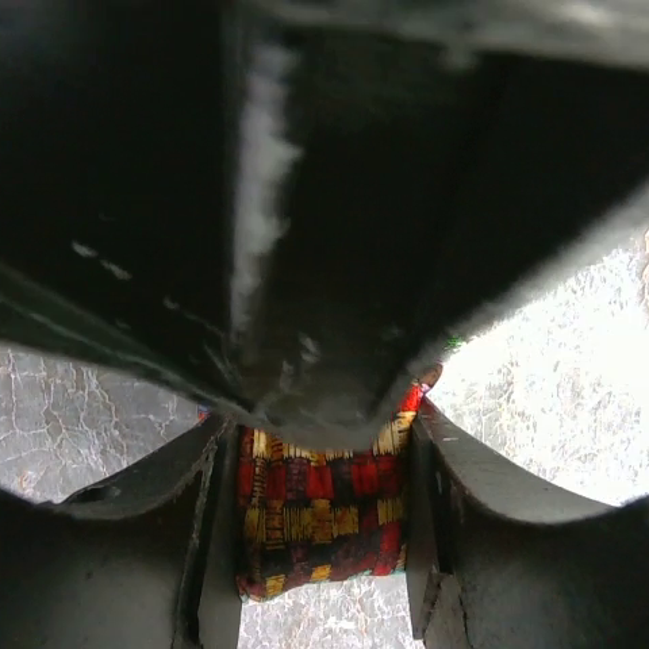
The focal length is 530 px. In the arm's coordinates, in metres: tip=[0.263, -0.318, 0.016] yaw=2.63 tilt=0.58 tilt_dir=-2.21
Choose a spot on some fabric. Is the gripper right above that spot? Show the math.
Fabric: pixel (323, 514)
Spot straight below the gripper: (327, 393)
Offset right in the picture ≈ -0.004 m
Offset up in the picture ≈ -0.006 m
Picture right, in the arm's axes = (cos(yaw), sin(yaw)) = (cos(2.63), sin(2.63)) = (-0.872, 0.490)
Picture up, in the arm's axes = (-sin(yaw), cos(yaw)) = (-0.490, -0.872)
Move = offset right × picture right + offset up × picture up = -0.004 × (-0.872, 0.490) + (-0.006) × (-0.490, -0.872) = (0.006, 0.003) m
New position = tip + move = (0.263, -0.318) + (0.006, 0.003) = (0.269, -0.315) m
Distance to move = √(0.006² + 0.003²) = 0.007 m
Lined up (within 0.02 m)? 0.007 < 0.02, so yes
